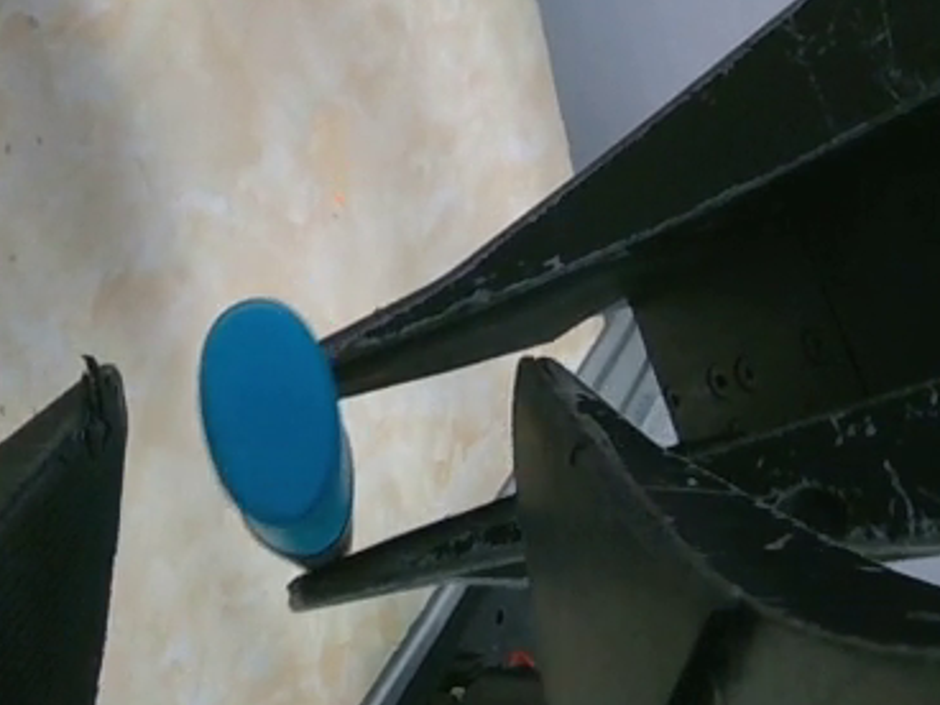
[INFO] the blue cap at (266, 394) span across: 1.5 cm
